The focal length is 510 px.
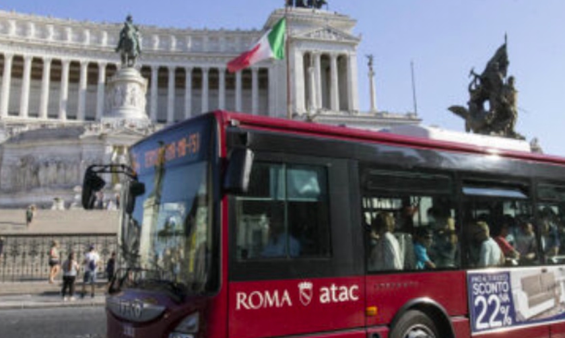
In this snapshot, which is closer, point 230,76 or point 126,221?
point 126,221

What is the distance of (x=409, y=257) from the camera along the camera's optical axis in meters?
5.40

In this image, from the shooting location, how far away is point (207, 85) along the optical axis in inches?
2927

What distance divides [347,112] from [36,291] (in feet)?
145

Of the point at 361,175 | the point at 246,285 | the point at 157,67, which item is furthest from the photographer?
the point at 157,67

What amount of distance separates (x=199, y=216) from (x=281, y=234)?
0.77 metres

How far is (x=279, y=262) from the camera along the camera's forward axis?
4.58 meters

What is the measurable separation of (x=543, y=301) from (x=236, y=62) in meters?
23.9

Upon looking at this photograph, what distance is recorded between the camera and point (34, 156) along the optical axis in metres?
44.0

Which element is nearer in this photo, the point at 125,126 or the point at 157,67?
the point at 125,126

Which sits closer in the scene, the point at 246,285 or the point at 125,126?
the point at 246,285

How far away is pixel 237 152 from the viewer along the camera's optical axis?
4.23m

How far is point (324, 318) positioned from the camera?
4.72 metres

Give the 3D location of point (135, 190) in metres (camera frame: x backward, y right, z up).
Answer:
(-5.39, -1.52, -0.23)

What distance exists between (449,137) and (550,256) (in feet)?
6.83

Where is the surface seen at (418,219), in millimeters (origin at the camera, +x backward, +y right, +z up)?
(-5572, 1499, -560)

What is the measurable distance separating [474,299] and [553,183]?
2.35 m

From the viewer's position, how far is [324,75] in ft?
240

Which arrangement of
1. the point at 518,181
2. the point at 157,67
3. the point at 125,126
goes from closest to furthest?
the point at 518,181 → the point at 125,126 → the point at 157,67

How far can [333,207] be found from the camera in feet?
16.5

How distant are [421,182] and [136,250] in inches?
124

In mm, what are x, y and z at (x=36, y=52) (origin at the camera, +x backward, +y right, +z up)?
(-68848, -32107, 15173)

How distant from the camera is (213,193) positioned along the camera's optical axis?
4395 mm
